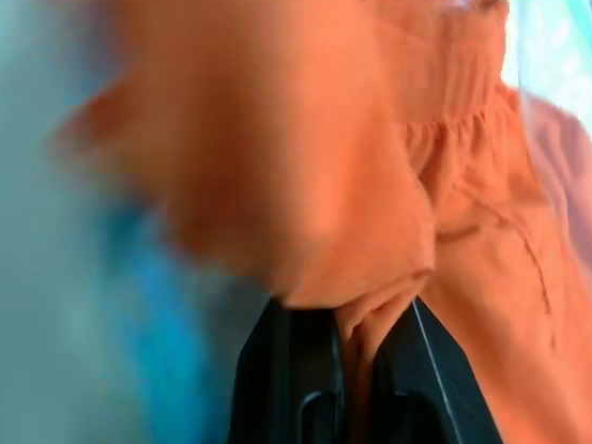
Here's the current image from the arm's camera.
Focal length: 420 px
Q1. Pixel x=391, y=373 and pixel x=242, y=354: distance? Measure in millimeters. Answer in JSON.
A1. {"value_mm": 22}

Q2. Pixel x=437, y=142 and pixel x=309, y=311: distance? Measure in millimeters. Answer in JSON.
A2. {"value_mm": 71}

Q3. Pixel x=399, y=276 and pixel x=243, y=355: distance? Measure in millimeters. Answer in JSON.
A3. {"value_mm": 28}

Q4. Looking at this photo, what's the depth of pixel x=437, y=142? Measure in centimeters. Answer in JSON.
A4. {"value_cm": 11.6}

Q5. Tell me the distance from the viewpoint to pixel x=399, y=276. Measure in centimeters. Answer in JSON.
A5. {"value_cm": 6.9}

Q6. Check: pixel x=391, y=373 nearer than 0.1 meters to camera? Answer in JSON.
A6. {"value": true}

